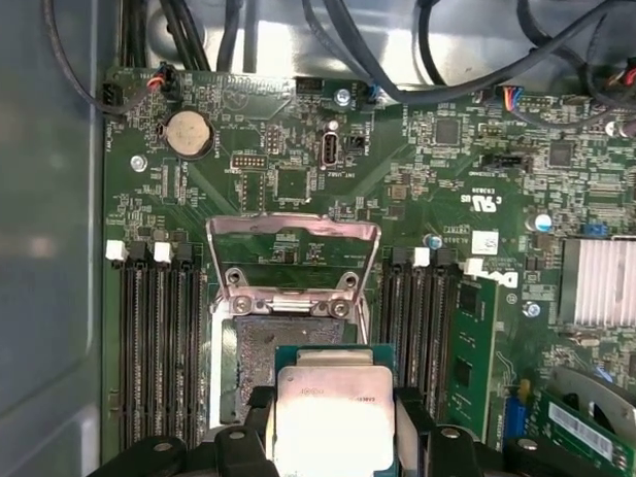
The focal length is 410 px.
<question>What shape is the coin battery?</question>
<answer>The coin battery is round.</answer>
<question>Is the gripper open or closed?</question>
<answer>The gripper is closed around a processor chip.</answer>
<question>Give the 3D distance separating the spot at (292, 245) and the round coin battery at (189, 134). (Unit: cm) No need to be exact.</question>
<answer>7</answer>
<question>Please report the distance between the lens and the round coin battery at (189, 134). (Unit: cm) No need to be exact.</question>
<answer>19</answer>
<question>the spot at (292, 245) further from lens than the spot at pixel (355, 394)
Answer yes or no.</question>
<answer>Yes.</answer>
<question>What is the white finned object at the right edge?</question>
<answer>A heatsink</answer>
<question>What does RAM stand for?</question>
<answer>Random access memory</answer>
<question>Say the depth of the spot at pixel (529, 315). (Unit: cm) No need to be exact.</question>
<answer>21</answer>
